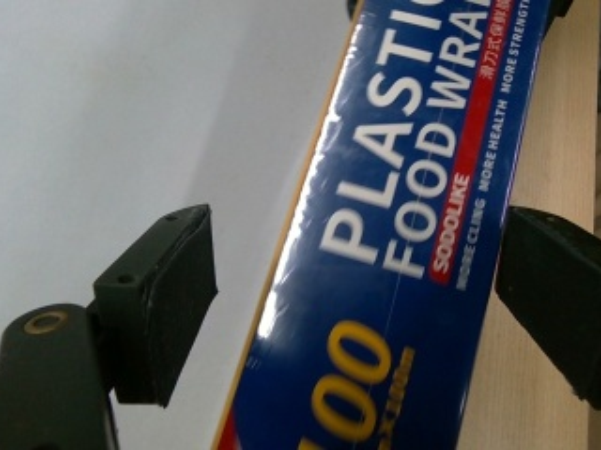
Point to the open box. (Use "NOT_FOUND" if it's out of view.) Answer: NOT_FOUND
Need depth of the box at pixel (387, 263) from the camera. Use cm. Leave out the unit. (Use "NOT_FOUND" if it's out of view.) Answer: 9.6
